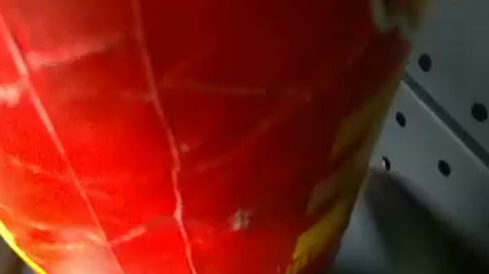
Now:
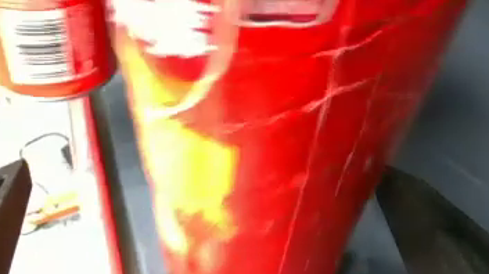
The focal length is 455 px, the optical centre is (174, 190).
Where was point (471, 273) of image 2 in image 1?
on the gripper
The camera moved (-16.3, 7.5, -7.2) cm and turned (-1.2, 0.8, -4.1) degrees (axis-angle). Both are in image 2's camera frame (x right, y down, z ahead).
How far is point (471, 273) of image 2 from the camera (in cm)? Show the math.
In image 1: it moves with the camera, so can't triangulate
Depth ≈ 8.4 cm
